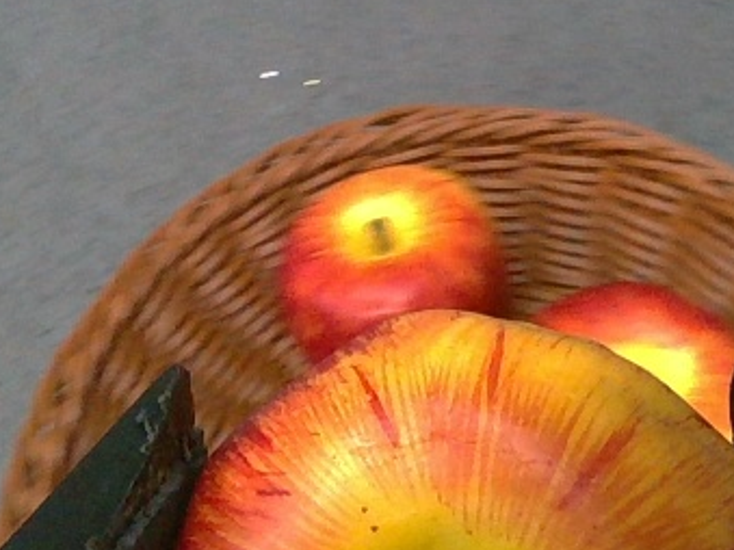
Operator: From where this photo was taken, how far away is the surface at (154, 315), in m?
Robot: 0.273 meters
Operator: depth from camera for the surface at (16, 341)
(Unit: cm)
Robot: 34.7 centimeters
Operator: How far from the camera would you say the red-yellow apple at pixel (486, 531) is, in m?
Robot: 0.078 meters
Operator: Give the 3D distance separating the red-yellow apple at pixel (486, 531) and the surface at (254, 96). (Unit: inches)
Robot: 14.3 inches
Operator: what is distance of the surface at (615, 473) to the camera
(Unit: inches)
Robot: 3.1 inches
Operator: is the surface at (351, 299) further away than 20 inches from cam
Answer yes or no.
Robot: No
